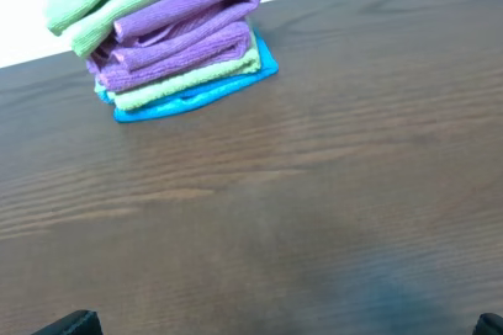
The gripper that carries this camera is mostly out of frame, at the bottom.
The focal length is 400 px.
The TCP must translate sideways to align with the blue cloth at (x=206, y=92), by 0.075 m to the left.
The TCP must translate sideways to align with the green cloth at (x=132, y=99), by 0.142 m to the left.
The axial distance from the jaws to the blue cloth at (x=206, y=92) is 0.333 m.
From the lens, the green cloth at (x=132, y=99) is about 0.379 m away.
